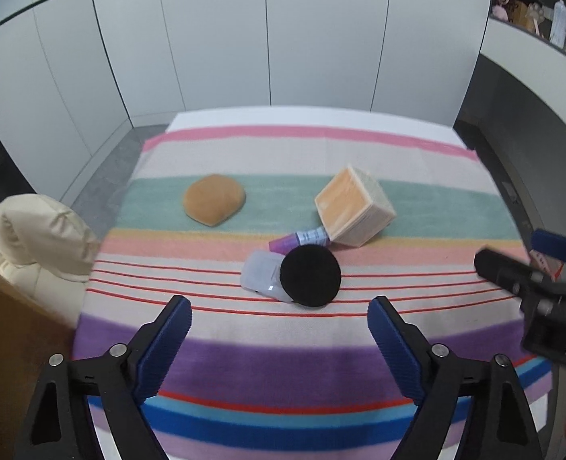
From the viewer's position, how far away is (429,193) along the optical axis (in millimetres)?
276

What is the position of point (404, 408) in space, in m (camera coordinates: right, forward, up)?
(0.100, 0.145, -0.145)

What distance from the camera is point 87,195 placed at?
928 mm

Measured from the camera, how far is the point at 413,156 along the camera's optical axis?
318mm

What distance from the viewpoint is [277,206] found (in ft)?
0.860

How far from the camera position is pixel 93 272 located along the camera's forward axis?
8.41 inches

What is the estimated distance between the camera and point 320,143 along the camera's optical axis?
0.329 metres

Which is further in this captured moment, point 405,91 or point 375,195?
point 405,91

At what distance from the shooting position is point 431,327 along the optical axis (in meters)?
0.183

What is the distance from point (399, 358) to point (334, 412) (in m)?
0.118

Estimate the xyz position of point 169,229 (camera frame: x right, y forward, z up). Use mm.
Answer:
(-121, 246, 1)

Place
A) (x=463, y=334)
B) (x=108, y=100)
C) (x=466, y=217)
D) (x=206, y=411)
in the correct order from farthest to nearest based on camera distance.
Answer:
1. (x=108, y=100)
2. (x=466, y=217)
3. (x=463, y=334)
4. (x=206, y=411)

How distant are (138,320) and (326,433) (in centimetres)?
18.8

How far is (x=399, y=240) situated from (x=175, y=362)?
0.793 ft

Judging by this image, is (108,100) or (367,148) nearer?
(367,148)

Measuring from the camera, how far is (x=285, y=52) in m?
0.835

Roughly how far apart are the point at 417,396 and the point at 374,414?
131mm

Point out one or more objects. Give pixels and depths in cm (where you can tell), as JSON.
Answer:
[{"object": "black round disc", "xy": [310, 275], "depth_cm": 19.3}, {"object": "tan box", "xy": [355, 206], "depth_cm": 19.2}, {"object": "brown bread roll", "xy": [213, 205], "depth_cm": 25.0}, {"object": "striped cloth", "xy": [281, 359], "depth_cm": 17.5}, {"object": "cream jacket", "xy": [19, 234]}, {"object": "clear white case", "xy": [262, 274]}]
